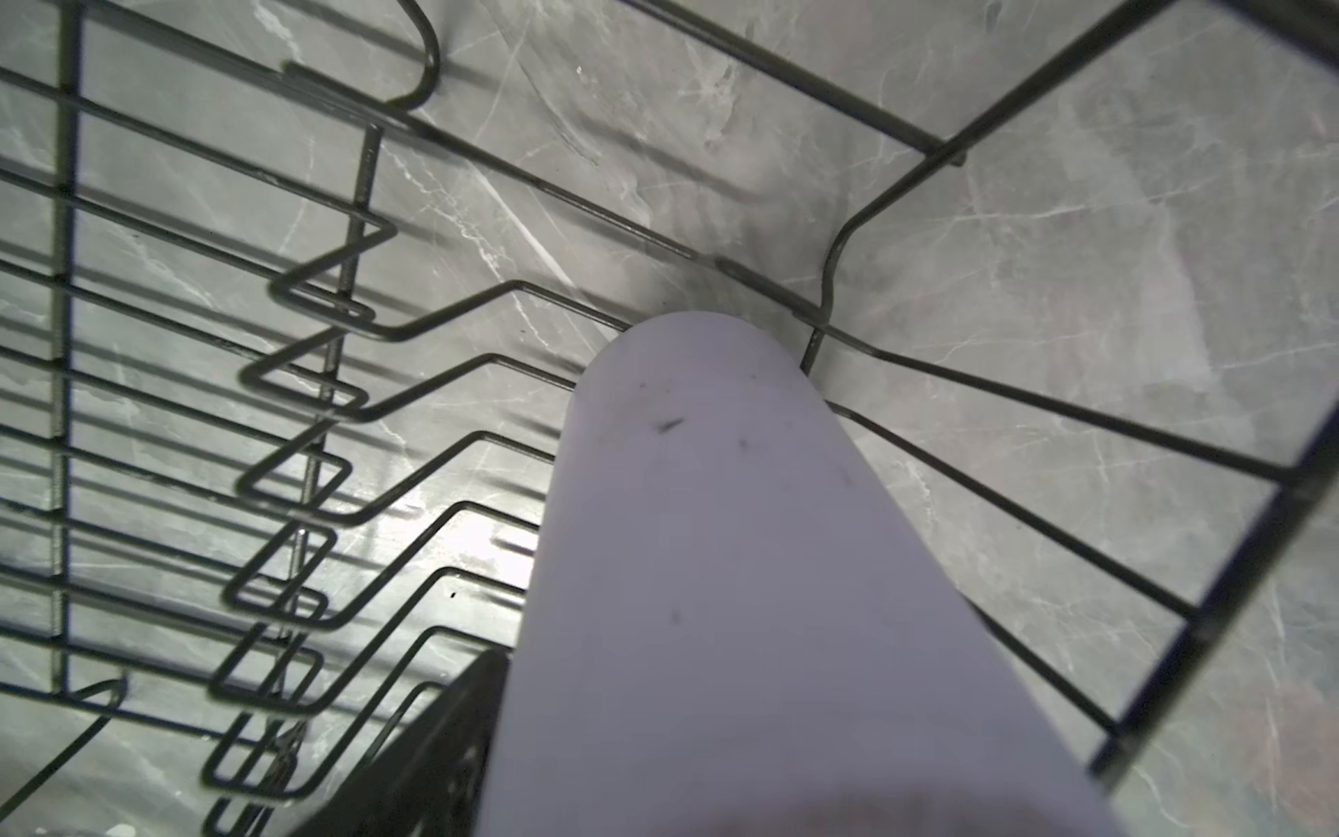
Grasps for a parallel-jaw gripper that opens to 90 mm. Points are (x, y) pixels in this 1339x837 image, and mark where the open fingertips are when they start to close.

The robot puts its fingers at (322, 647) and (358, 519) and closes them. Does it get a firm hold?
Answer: No

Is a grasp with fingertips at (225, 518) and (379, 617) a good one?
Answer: No

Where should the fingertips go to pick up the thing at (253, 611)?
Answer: [[210, 602], [402, 538]]

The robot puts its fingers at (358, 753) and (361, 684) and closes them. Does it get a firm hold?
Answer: No

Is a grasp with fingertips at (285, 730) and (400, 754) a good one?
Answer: No

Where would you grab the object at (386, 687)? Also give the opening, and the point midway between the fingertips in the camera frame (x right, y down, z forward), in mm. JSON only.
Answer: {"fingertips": [[337, 698], [392, 729]], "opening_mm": 27, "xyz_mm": [-149, 128, 206]}

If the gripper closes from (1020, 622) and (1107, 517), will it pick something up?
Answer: No

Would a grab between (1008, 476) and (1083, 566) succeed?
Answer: Yes

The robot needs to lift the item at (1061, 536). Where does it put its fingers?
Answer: [[1029, 559], [1080, 501]]

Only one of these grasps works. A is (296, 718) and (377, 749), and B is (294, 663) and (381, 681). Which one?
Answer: B

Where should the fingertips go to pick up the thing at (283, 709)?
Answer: [[283, 668], [385, 707]]

